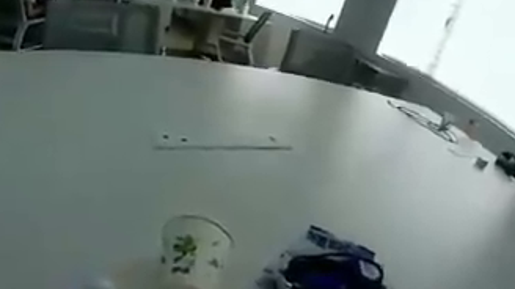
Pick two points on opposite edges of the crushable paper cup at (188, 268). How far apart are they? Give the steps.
Real size ≈ 5.7 cm
Endpoints: (159, 265), (221, 272)
Size in pixels = sqrt((221 - 159)^2 + (272 - 265)^2) = 62 px
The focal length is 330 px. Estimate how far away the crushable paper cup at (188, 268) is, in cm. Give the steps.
Distance from the camera = focal length * real size / size in pixels = 330 * 5.7 / 62 = 30.3 cm
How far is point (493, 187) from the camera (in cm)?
104.1
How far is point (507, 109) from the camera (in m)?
1.961
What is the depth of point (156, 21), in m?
1.066
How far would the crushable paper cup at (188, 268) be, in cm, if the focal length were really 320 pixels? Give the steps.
Distance from the camera = focal length * real size / size in pixels = 320 * 5.7 / 62 = 29.4 cm
